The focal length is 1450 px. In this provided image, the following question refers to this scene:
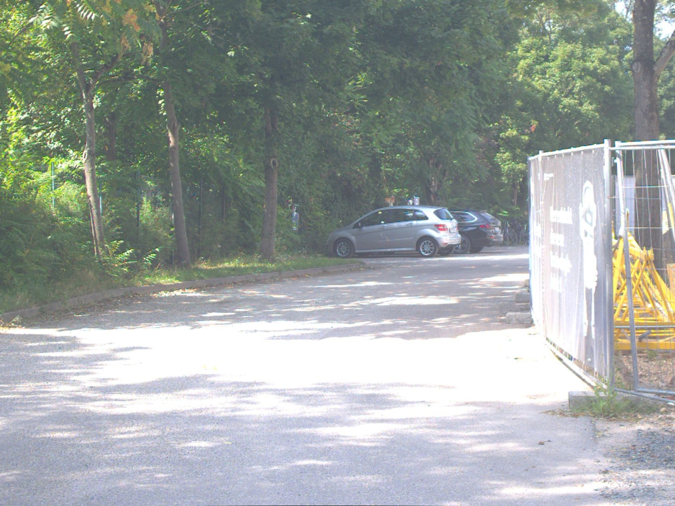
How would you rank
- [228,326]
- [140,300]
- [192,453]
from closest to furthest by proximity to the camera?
[192,453] < [228,326] < [140,300]

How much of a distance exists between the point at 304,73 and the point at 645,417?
1979 centimetres

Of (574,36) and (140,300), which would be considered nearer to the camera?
(140,300)

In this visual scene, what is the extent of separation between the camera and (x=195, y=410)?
11112 mm

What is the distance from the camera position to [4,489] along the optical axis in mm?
7929

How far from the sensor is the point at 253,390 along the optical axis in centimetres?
1227

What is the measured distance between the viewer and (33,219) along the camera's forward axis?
70.6 feet

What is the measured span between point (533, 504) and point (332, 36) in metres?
22.0

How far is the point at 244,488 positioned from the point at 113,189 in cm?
1846

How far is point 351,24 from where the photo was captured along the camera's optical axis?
28.5 metres

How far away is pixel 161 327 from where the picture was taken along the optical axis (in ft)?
58.8

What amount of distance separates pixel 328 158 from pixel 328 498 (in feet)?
122

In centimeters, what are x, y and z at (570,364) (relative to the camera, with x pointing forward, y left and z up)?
(1394, -224, -106)

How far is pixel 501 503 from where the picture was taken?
24.8ft

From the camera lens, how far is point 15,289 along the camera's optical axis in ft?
64.9

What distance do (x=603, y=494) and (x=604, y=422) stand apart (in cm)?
259

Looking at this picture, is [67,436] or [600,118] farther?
[600,118]

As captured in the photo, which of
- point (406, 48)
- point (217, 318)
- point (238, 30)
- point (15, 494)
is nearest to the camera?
point (15, 494)

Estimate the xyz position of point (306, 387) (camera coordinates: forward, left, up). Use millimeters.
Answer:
(12405, 270, -1145)

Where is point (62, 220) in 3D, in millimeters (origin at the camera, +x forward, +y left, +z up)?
(23053, 4396, 511)

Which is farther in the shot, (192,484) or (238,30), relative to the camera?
(238,30)

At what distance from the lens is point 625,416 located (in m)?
10.4

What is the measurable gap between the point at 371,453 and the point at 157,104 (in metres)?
22.6
